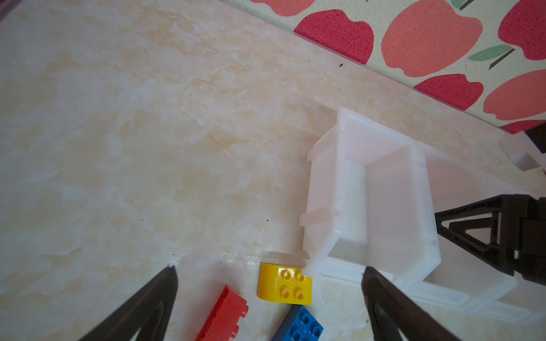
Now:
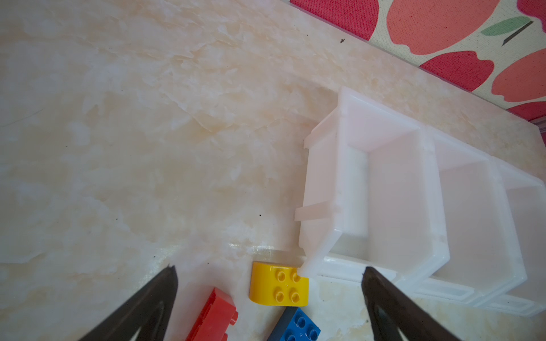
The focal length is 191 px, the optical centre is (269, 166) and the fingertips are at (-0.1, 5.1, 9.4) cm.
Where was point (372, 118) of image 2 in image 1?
[368, 134]
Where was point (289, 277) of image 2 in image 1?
[293, 276]
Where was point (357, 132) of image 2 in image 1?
[355, 147]
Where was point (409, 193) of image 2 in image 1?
[403, 202]
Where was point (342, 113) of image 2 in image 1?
[341, 129]
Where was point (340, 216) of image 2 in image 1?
[340, 219]
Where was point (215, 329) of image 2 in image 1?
[227, 321]
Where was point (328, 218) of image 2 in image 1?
[328, 221]
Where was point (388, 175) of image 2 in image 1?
[384, 186]
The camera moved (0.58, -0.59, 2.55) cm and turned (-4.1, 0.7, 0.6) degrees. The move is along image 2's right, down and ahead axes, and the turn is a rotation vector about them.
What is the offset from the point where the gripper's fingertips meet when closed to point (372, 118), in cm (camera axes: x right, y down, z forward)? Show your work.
In image 1: (368, 134)
Lens distortion: small
Corrected for the turn = (368, 134) rotated by (4.1, -0.7, -0.6) degrees = (366, 119)
Disparity in x = 366 − 372 = -6 px, too small to triangulate
Estimated depth ≈ 22.3 cm
Right of the camera ≈ 12.1 cm
Down from the camera ≈ -5.2 cm
From the fingertips = (right, down, depth) − fingertips = (12.1, -5.2, 22.3) − (-0.1, 5.1, 9.4) = (12.2, -10.3, 12.9) cm
Is that point where the fingertips would close? no
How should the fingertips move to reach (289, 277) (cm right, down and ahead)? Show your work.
In image 1: (293, 276)
Lens distortion: small
Corrected for the turn = (293, 276) rotated by (4.1, -0.7, -0.6) degrees = (291, 258)
Disparity in y = 258 − 277 = -19 px
Pixels from centre = 258 − 166 = 92 px
Depth = (focal length × move down − pixels from centre × move ahead) / disparity = (191 × (-0.59) − 92 × 2.55) / (-19) = (-112.69 − 234.6) / (-19) = -347.29 / (-19) = 18.3 cm
Right of the camera ≈ 1.9 cm
Down from the camera ≈ 9.9 cm
From the fingertips = (right, down, depth) − fingertips = (1.9, 9.9, 18.3) − (-0.1, 5.1, 9.4) = (2.0, 4.8, 8.9) cm
Is that point where the fingertips would close? no
